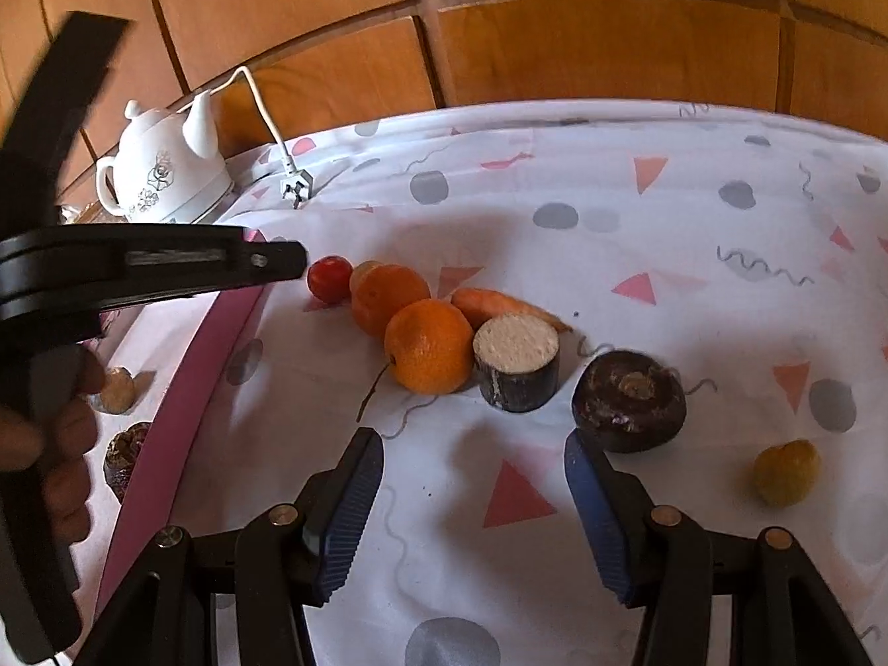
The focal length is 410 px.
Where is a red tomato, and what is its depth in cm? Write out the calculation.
Pixel: (329, 275)
Opposite edges: (326, 302), (332, 255)
Apparent size = √((332 − 326)² + (302 − 255)²) = 47 px
Actual size ≈ 2.8 cm
Distance = focal length × actual size ÷ apparent size = 410 × 2.8 ÷ 47 = 24.4 cm
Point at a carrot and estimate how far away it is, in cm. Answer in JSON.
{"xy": [480, 304], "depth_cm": 19.6}
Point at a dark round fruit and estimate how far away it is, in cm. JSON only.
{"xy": [630, 400], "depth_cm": 13.7}
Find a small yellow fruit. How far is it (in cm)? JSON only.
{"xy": [788, 469], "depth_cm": 10.2}
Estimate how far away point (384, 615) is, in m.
0.112
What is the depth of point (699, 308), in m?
0.188
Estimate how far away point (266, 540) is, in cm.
6.5
